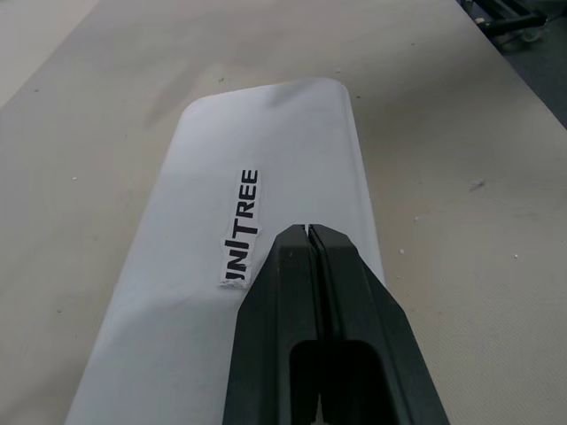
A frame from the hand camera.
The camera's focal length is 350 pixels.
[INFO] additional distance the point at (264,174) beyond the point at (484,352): 2.4 cm
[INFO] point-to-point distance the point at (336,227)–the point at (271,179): 3.1 cm
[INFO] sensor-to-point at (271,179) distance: 12.6 cm
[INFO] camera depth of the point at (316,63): 23.7 cm
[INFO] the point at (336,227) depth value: 11.0 cm
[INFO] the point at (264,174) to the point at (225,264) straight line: 3.9 cm
